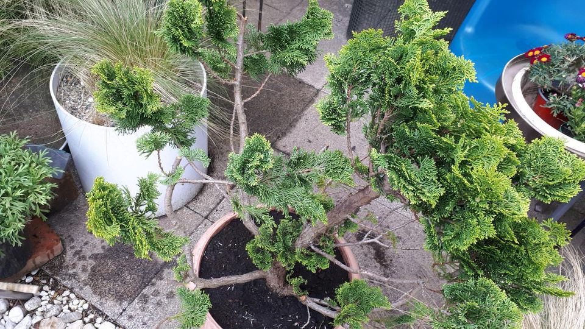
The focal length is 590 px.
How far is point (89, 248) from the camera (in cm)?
155.3
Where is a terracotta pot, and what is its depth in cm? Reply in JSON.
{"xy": [547, 111], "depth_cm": 162.8}
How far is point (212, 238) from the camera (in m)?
1.361
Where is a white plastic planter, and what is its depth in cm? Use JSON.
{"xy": [122, 152], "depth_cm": 142.5}
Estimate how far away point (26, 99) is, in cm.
166.1
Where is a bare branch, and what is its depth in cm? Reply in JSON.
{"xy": [362, 271], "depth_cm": 112.7}
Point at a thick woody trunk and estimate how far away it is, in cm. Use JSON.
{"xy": [337, 215], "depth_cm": 111.8}
